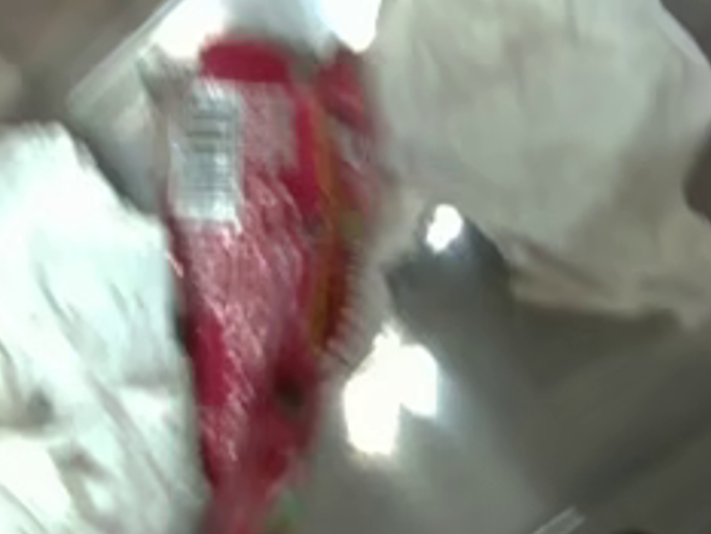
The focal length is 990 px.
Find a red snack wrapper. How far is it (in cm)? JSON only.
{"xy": [270, 129], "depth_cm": 22.5}
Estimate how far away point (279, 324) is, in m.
0.227
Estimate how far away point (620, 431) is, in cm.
24.0
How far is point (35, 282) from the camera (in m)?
0.247
